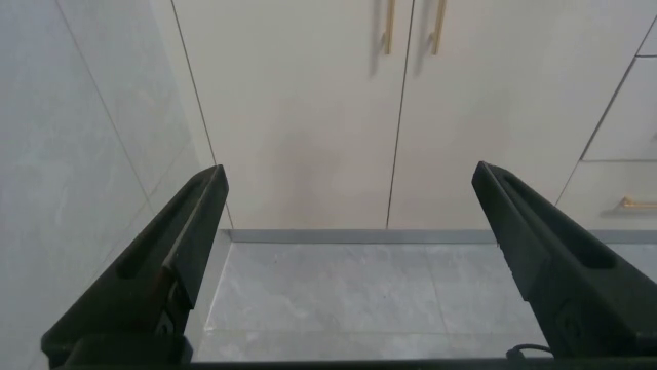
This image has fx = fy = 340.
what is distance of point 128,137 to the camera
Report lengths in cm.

About 51.5 centimetres

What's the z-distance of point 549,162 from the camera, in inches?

About 28.7 inches

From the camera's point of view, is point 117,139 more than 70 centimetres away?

No

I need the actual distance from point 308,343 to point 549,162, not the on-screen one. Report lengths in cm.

About 66.6 centimetres

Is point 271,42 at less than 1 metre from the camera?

Yes

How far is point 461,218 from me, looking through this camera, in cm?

About 83.5 centimetres

